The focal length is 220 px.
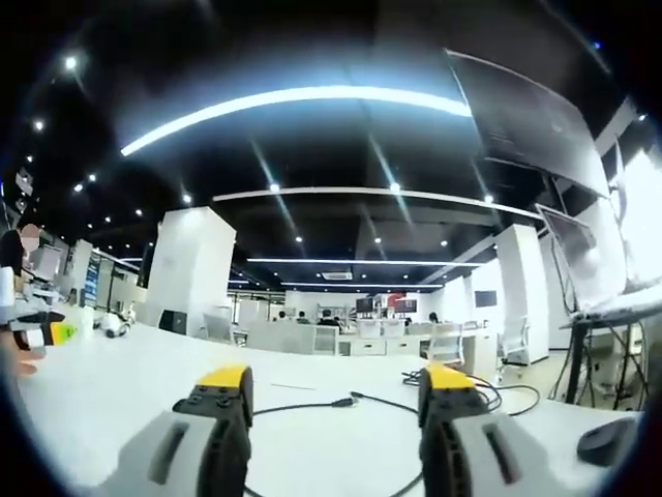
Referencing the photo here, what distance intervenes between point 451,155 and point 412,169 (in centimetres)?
58.5

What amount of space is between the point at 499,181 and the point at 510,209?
1.914 feet

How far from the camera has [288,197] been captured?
3277 mm

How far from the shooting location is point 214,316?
2.43 metres

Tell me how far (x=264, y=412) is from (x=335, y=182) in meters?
3.05

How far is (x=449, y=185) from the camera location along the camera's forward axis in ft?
9.14

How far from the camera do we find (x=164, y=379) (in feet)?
1.06

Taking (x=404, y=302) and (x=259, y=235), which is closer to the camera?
(x=259, y=235)

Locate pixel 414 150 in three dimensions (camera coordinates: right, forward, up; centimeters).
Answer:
(98.4, 228.4, 138.1)

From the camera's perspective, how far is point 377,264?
5405 mm

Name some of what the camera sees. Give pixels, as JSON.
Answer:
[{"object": "thin black charging cable", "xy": [340, 403]}]

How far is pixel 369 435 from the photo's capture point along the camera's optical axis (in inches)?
9.51

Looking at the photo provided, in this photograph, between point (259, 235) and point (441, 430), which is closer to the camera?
point (441, 430)

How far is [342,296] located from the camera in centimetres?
547.0

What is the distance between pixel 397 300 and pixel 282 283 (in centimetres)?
285.6

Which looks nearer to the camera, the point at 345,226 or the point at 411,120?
the point at 411,120

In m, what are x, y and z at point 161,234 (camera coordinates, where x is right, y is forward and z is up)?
(-2.883, 2.794, 0.485)

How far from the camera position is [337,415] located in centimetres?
31.9
